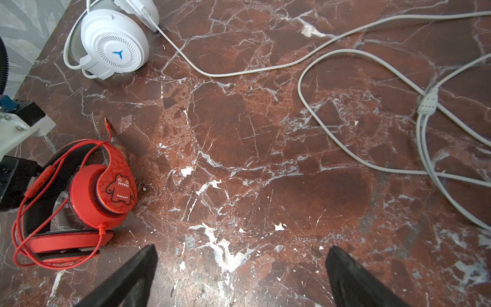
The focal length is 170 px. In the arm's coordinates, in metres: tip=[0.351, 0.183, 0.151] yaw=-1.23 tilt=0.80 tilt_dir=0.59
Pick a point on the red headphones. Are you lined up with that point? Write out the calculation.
Red headphones: pixel (103, 187)
Going straight down, the gripper lands at: (265, 229)
Offset right in the picture ~ -0.199 m
Offset up in the picture ~ 0.052 m
Picture right, in the arm's axes = (cos(yaw), sin(yaw)) = (cos(-1.23), sin(-1.23)) = (0.334, -0.942)
Picture up, in the arm's axes = (-sin(yaw), cos(yaw)) = (0.942, 0.334)
Move = offset right * picture right + offset up * picture up = -0.199 * (0.334, -0.942) + 0.052 * (0.942, 0.334) = (-0.017, 0.205) m
New position = tip + move = (0.351, 0.183) + (-0.017, 0.205) = (0.334, 0.388) m
Distance to move = sqrt((-0.017)**2 + 0.205**2) = 0.206 m
Lined up (within 0.02 m)? 0.206 >= 0.02, so no
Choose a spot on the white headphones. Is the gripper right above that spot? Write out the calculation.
White headphones: pixel (106, 43)
Going straight down, the gripper lands at: (265, 229)
Offset right in the picture ~ -0.238 m
Offset up in the picture ~ 0.272 m
Picture right, in the arm's axes = (cos(yaw), sin(yaw)) = (cos(-1.23), sin(-1.23)) = (0.334, -0.942)
Picture up, in the arm's axes = (-sin(yaw), cos(yaw)) = (0.942, 0.334)
Move = offset right * picture right + offset up * picture up = -0.238 * (0.334, -0.942) + 0.272 * (0.942, 0.334) = (0.177, 0.315) m
New position = tip + move = (0.351, 0.183) + (0.177, 0.315) = (0.528, 0.498) m
Distance to move = sqrt(0.177**2 + 0.315**2) = 0.361 m
Lined up (within 0.02 m)? 0.361 >= 0.02, so no
